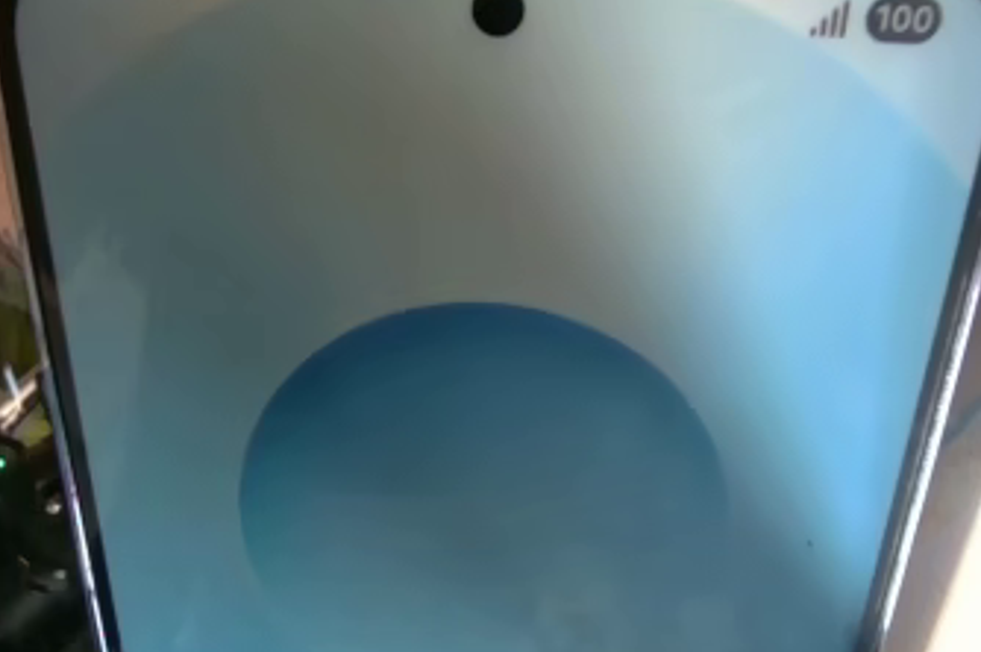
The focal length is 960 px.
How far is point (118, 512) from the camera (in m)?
0.08
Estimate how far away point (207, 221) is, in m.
0.07
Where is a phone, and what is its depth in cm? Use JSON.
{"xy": [509, 192], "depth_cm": 7.1}
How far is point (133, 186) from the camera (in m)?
0.07
